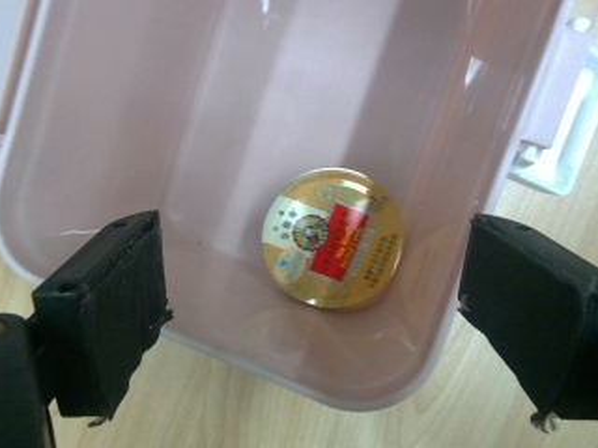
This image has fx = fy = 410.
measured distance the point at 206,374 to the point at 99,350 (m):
0.215
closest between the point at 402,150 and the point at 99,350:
point at 99,350
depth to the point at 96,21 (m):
0.154
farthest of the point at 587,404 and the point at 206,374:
point at 206,374
